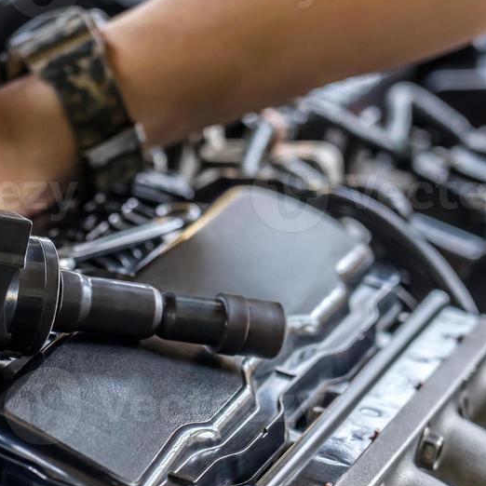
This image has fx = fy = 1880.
Prompt: Length of the straight line joining the ignition coil at [42, 294] and the wristwatch at [81, 90] (cm)? Answer in a sentence.
Response: The ignition coil at [42, 294] and the wristwatch at [81, 90] sit about 20.5 centimeters from each other.

Prompt: From where this photo was taken, how far away is the wristwatch at [81, 90] (cm)? Answer in a sentence.
Response: The depth of the wristwatch at [81, 90] is 94.1 centimeters.

Prompt: At what distance from the camera does the ignition coil at [42, 294] appear (cm)? Answer in a sentence.
Response: From where the picture was taken, the ignition coil at [42, 294] is about 76.0 centimeters away.

Prompt: I need to know if the spot at pixel [253, 135] is closer than 60 centimeters to the camera.
Response: no

Prompt: Let me know the depth of the spot at pixel [84, 50]. Measure in cm. Answer in a sentence.
Response: From where the picture was taken, the spot at pixel [84, 50] is about 94.5 centimeters away.

Prompt: Give me the range from the camera to the spot at pixel [423, 363]. Measure in cm. Answer in a sentence.
Response: The camera sees the spot at pixel [423, 363] at a depth of 86.4 centimeters.

Prompt: what is distance of the spot at pixel [136, 38] to the camera
Measure in cm. Answer in a sentence.
Response: In this image, the depth of the spot at pixel [136, 38] is roughly 95.7 centimeters.

